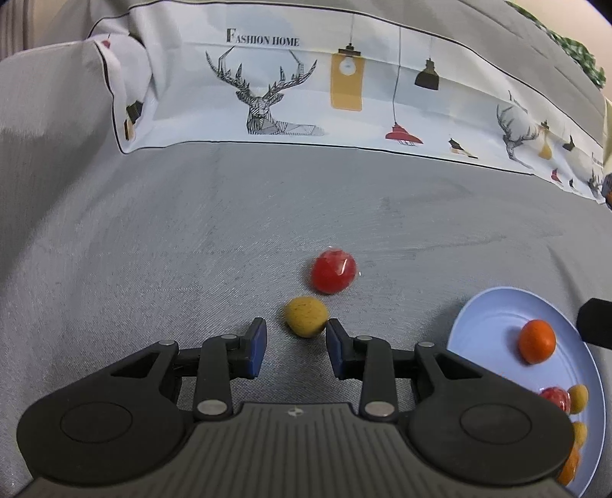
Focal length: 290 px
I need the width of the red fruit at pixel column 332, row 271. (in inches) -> Roughly 1.2 inches
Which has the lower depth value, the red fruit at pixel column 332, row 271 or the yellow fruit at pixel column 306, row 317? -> The yellow fruit
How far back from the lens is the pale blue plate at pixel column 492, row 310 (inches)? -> Roughly 7.5 inches
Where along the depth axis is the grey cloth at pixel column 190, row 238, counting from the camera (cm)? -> Roughly 22.4 centimeters
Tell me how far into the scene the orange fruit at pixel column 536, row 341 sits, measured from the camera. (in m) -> Roughly 0.158 meters
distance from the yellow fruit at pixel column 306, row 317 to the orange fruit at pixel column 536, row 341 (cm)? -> Roughly 18.7 centimeters
